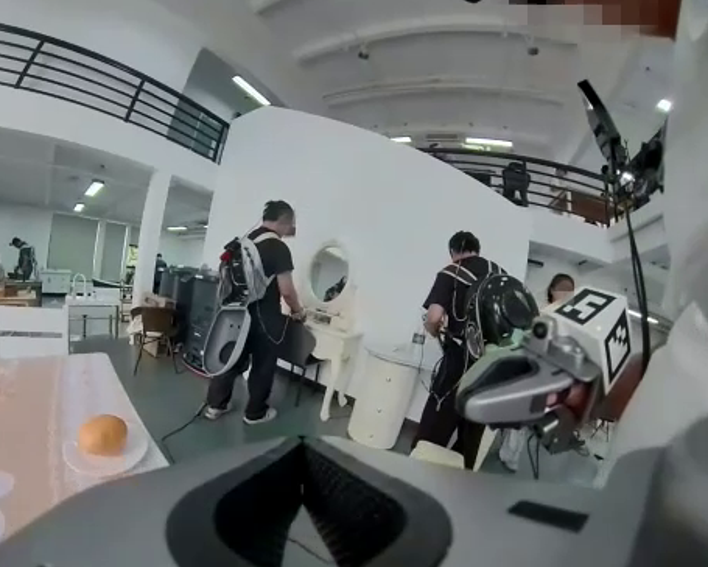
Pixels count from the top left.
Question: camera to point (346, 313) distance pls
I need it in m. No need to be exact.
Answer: Around 2.3 m

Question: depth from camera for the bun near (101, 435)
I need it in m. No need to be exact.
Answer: Around 0.2 m

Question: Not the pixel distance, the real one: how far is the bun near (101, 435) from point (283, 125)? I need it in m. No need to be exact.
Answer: Around 3.7 m

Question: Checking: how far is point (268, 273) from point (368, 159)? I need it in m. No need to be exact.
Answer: Around 1.8 m

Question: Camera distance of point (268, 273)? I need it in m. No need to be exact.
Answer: Around 1.4 m

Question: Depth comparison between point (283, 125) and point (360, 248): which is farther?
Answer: Point (283, 125)

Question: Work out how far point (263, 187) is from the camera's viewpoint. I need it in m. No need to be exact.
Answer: Around 2.9 m

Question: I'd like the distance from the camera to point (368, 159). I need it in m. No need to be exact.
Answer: Around 2.4 m

